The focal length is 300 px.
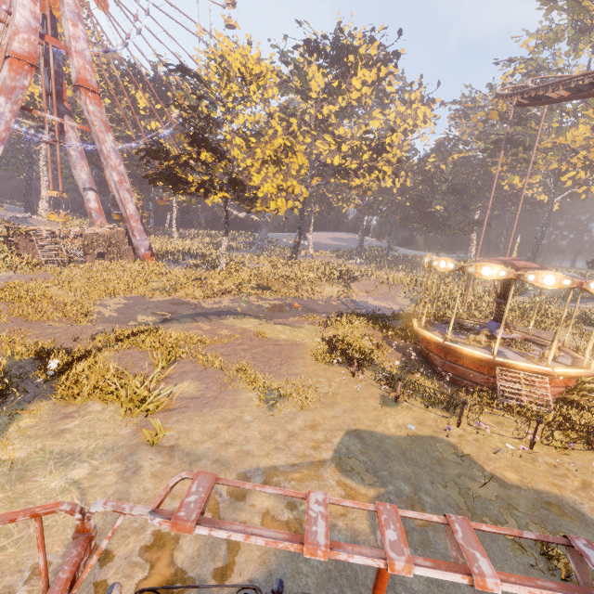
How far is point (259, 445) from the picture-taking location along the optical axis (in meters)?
7.52

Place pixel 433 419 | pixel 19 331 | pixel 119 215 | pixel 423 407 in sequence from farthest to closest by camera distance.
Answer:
pixel 119 215
pixel 19 331
pixel 423 407
pixel 433 419

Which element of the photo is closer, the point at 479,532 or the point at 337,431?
the point at 479,532

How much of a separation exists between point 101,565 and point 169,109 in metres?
62.7

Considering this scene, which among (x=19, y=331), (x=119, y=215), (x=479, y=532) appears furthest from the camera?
(x=119, y=215)

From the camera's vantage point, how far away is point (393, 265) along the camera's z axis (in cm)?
5753

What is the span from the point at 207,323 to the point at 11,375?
8594 millimetres

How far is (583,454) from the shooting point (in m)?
8.95

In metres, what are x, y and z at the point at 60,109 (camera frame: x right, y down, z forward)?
(-22.77, -18.11, 28.62)

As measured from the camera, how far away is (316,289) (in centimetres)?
3228

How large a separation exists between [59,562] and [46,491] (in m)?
1.49

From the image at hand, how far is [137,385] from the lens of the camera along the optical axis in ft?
27.2

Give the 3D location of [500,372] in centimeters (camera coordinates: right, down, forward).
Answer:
(841, 312, 1226)

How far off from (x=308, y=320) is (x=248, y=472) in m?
13.9

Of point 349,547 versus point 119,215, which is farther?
point 119,215

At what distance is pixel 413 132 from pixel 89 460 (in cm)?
6795

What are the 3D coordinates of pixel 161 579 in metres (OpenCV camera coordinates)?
(-2.09, 4.34, 4.56)

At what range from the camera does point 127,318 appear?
1695 centimetres

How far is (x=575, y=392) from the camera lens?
12.6 metres

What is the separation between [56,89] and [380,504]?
134ft

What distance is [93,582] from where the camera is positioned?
443 centimetres

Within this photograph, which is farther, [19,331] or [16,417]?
[19,331]

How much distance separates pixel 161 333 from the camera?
1334cm
